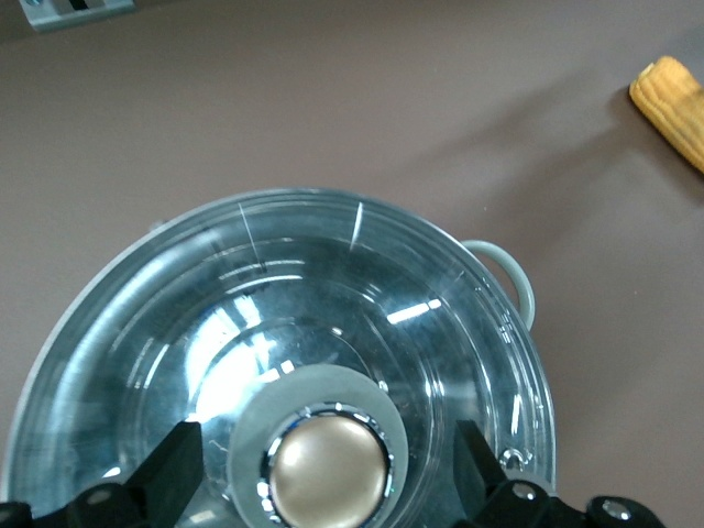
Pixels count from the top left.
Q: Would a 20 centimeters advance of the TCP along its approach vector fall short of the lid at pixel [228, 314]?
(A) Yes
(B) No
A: B
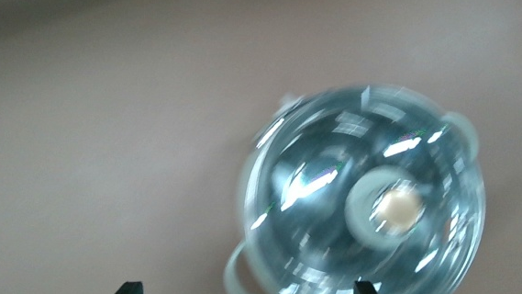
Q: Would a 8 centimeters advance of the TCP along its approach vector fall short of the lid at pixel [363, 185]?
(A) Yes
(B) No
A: A
